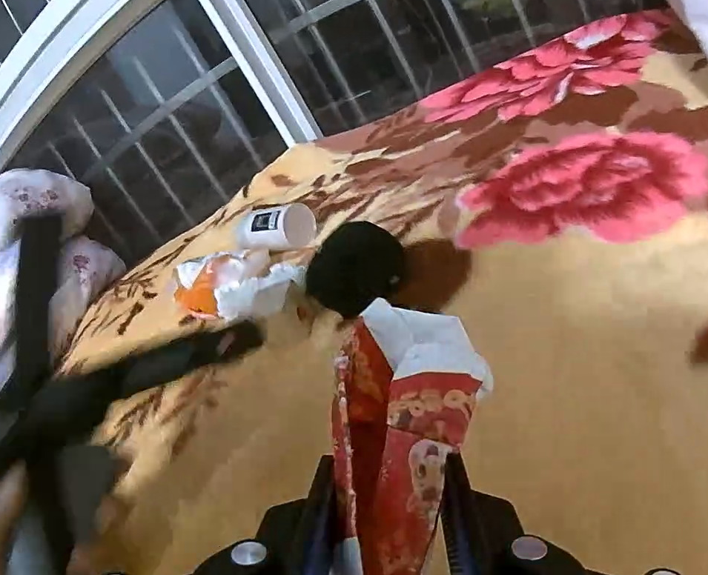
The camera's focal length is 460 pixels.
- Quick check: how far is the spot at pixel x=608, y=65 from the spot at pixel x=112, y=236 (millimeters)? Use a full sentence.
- Going straight from the spot at pixel x=608, y=65 to the spot at pixel x=112, y=236 covers 1050 mm.
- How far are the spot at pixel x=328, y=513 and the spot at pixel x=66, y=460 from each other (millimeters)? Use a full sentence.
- The vector from the spot at pixel x=328, y=513 to the spot at pixel x=66, y=460 has a length of 127 mm.
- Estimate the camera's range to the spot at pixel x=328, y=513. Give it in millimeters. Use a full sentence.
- Measured from the camera, the spot at pixel x=328, y=513 is 89 mm away.
